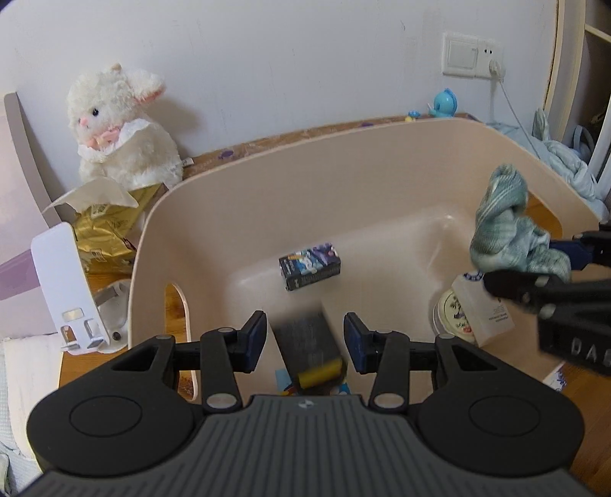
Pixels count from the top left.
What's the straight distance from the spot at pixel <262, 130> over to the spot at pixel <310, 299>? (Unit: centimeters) 33.6cm.
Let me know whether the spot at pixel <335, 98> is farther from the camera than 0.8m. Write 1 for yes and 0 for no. 0
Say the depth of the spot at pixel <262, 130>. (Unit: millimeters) 459mm.
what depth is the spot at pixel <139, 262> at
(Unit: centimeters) 14.1cm.
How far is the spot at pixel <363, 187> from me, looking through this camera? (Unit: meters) 0.245m.
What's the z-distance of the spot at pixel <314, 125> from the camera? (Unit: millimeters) 472mm.
